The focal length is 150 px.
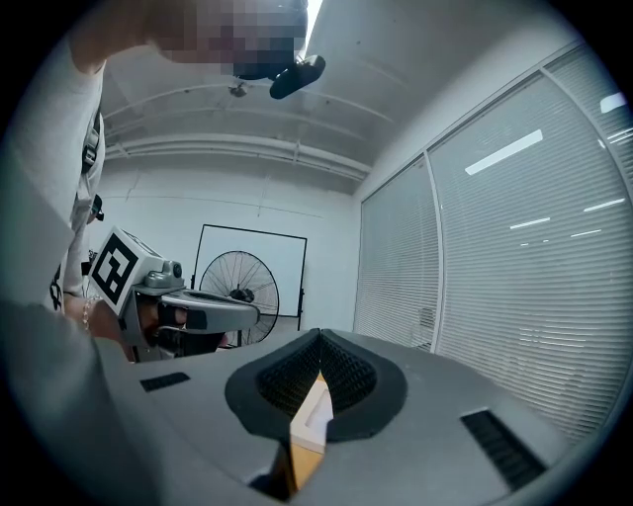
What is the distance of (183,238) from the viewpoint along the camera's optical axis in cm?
172.7

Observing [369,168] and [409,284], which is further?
[369,168]

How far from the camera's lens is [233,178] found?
204.2 centimetres

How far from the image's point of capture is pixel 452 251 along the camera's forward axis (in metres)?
0.809

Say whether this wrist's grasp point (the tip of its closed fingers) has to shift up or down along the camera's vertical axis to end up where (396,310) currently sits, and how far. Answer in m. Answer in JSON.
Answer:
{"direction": "down", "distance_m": 0.474}

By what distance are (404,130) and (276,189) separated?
6.250ft

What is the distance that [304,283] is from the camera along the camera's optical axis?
205.7cm

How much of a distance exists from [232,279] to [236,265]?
13.3 centimetres

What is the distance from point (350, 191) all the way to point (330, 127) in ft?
3.600

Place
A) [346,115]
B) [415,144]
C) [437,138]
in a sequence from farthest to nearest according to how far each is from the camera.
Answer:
[346,115], [415,144], [437,138]

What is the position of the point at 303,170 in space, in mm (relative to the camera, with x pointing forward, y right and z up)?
(2346, -249, 1416)

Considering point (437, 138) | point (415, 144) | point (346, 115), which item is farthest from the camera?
point (346, 115)

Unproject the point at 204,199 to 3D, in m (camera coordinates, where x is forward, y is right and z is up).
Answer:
(1.881, -1.725, 0.829)

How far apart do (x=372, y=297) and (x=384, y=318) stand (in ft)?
0.959

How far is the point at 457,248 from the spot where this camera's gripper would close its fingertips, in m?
1.147

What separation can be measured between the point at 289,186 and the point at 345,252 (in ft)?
4.525

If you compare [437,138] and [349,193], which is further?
[349,193]

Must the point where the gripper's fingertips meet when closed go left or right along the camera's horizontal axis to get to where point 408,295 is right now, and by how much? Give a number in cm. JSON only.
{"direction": "right", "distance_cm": 77.8}

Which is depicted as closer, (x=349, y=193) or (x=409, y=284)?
(x=409, y=284)

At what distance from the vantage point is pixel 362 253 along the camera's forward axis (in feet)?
6.448

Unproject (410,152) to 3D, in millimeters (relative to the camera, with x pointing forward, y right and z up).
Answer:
(1208, 948, 1030)

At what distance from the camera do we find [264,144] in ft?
5.427

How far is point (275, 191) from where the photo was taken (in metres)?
2.178

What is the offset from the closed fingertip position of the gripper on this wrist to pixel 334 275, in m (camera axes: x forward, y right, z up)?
(2.070, 0.257, -0.266)

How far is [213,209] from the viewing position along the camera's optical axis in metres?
1.900

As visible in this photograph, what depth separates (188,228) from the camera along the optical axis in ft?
5.791

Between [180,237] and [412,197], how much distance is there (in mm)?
2931
